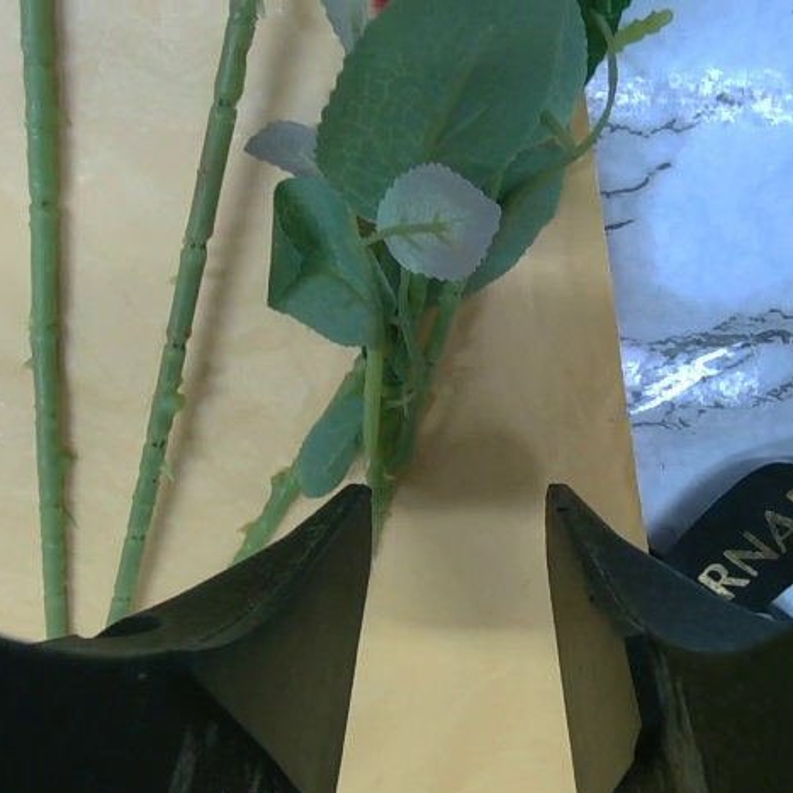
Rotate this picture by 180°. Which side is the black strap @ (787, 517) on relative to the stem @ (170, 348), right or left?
Left

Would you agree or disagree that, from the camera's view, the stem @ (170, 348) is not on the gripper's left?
Disagree

